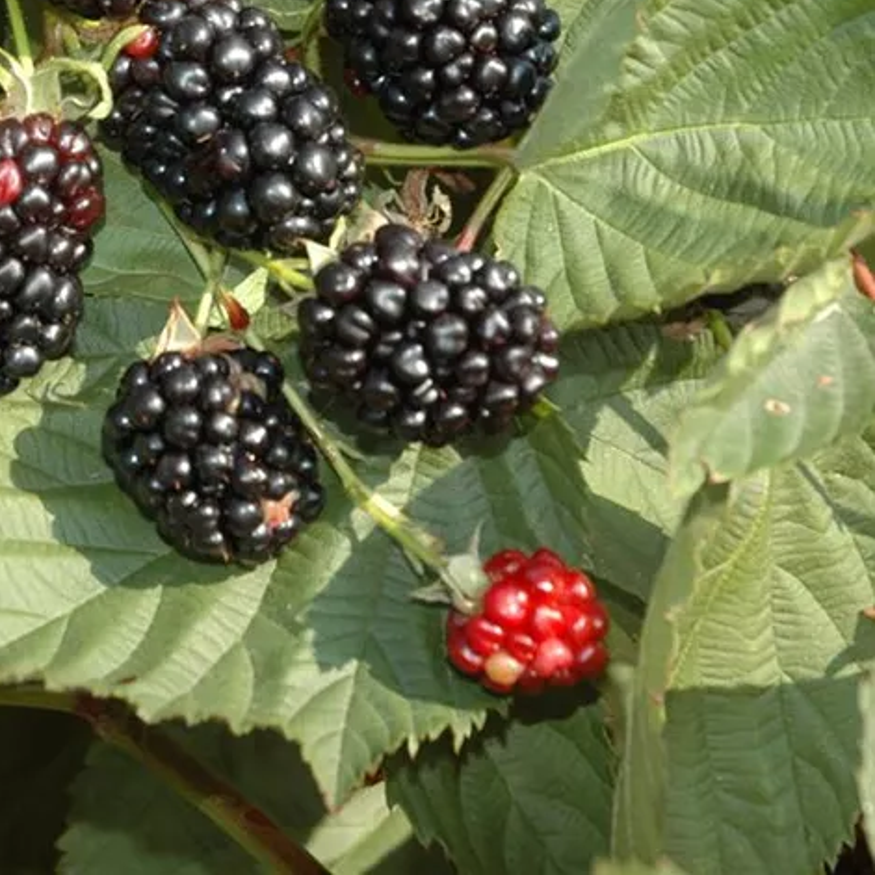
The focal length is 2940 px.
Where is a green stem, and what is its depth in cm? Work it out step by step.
Pixel: (365, 493)
Edges: (249, 340), (439, 573)
Size in pixels = sqrt((439 - 249)**2 + (573 - 340)**2) = 301 px
Physical size ~ 2.8 cm
Distance from the camera = focal length * physical size / size in pixels = 2940 * 2.8 / 301 = 27.3 cm
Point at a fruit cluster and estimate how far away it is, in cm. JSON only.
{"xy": [261, 199], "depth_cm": 27.5}
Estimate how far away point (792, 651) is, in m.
0.286
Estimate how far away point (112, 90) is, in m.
0.283
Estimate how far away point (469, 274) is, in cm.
27.4
